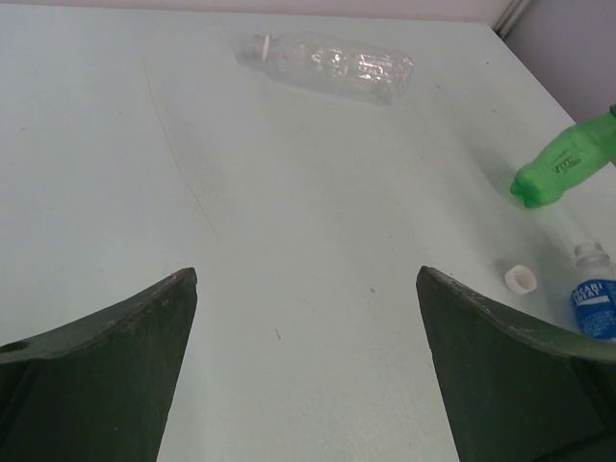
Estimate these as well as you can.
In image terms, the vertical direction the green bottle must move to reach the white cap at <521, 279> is down.
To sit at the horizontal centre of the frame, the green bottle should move left.
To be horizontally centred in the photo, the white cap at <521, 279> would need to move left.
